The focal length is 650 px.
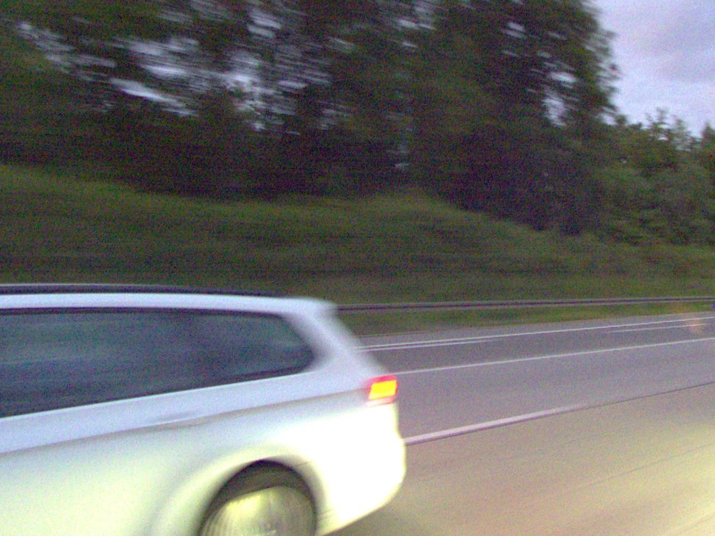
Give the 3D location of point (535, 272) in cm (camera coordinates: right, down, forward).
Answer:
(946, 24, 3381)

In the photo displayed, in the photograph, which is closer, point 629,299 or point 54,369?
point 54,369

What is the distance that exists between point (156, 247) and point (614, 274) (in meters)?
29.1

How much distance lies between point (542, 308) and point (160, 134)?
67.2 feet

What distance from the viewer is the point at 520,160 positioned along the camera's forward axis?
4324 centimetres

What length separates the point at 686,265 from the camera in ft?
152

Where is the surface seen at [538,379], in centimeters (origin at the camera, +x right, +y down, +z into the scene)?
(279, 165, 980)

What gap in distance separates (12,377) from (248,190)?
1439 inches

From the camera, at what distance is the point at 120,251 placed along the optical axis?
66.8 ft

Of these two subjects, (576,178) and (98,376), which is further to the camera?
(576,178)

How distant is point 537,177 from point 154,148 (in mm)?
23224

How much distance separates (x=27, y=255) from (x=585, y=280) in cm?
2820

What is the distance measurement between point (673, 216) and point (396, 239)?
1699 inches

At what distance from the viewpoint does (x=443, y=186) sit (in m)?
40.8

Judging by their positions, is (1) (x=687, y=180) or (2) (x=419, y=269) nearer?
(2) (x=419, y=269)

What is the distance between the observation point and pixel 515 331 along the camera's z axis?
20.6 m

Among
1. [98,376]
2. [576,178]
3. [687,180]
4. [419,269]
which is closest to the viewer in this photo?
[98,376]

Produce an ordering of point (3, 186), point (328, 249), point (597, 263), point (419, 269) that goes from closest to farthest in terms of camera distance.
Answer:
point (3, 186) → point (328, 249) → point (419, 269) → point (597, 263)

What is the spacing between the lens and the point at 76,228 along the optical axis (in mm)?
20260

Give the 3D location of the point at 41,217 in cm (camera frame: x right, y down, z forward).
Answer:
(-899, -138, 1976)

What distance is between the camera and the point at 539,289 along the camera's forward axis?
32.3 m

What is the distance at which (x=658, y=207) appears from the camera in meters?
60.1

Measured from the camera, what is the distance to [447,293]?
88.5 feet
